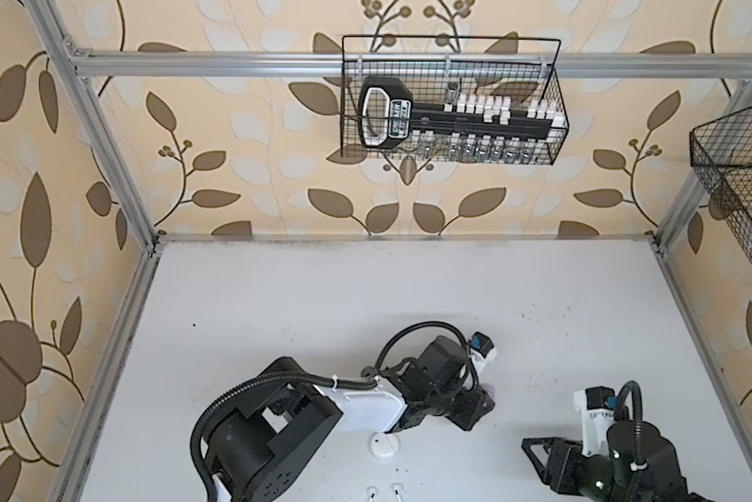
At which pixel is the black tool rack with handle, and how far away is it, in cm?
(389, 115), 84.7 cm
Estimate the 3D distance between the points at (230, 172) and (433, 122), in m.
0.478
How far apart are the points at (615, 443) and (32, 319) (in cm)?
87.0
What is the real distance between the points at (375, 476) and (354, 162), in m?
0.618
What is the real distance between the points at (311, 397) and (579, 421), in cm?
37.6
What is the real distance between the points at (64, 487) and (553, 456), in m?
0.804
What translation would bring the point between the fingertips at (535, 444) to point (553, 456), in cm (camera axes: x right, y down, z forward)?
-0.2, -0.8, -8.7
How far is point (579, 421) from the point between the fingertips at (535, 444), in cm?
10.3
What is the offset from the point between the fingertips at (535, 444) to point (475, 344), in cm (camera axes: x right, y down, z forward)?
-8.0, -14.2, 5.0
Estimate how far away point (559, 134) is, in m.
0.850
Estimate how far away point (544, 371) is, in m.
1.016
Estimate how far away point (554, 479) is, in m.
0.696
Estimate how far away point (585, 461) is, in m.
0.699
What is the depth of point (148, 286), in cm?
116.0
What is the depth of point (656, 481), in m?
0.581
